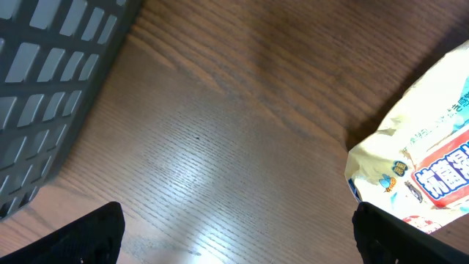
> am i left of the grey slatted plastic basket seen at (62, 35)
nope
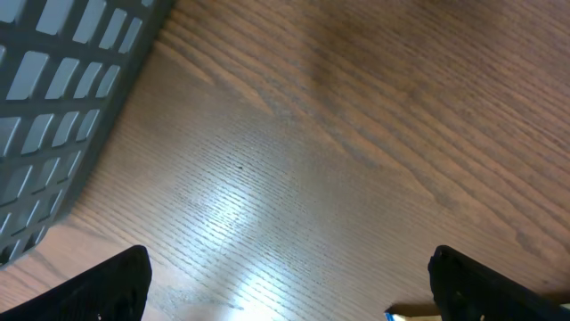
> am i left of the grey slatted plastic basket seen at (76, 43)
nope
